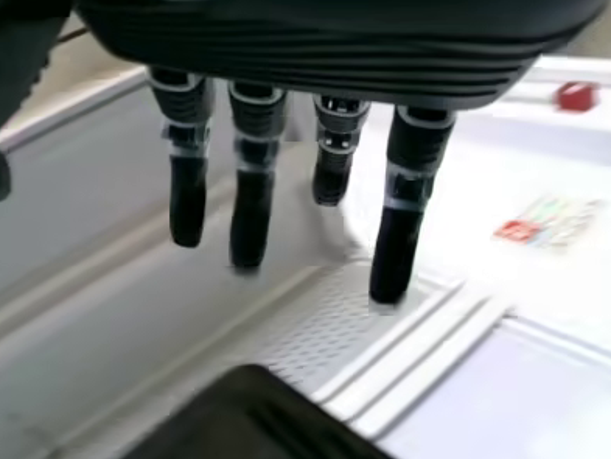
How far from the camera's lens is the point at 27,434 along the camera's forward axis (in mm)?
327

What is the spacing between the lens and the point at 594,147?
45.9 cm

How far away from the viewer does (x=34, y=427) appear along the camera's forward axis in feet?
1.081

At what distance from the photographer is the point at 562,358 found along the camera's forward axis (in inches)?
12.02

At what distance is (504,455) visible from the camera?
0.266m

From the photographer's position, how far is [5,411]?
1.038ft

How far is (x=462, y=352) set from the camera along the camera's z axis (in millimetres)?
330
